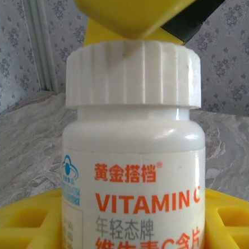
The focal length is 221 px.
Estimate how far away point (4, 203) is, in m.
0.33
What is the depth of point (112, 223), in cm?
4.9
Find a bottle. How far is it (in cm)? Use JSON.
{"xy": [132, 171], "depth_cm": 4.9}
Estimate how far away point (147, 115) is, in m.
0.05
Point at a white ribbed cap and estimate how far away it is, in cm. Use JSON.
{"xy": [132, 72], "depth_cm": 5.0}
